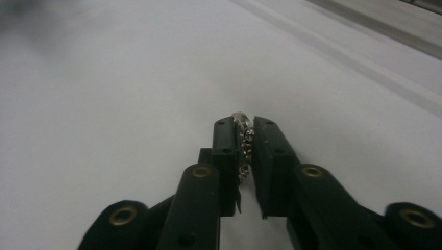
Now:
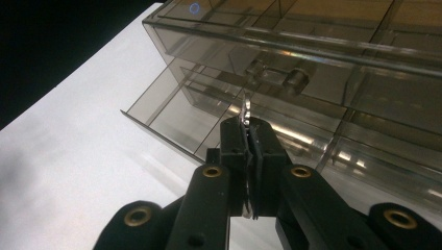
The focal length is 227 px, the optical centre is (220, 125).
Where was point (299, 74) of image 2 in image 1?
out of view
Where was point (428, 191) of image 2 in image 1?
out of view
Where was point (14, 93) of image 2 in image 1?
out of view
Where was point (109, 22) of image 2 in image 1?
out of view
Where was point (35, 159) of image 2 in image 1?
out of view
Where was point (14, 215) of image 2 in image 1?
[67, 18]
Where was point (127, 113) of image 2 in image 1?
out of view
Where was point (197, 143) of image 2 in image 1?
out of view
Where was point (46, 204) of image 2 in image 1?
[103, 13]
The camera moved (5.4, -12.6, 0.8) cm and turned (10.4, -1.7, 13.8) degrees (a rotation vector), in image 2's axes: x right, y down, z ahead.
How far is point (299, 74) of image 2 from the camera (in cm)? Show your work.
In image 1: out of view, so can't triangulate
Depth ~ 11.9 cm
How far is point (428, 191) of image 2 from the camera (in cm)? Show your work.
In image 1: out of view, so can't triangulate
Depth ~ 13.7 cm
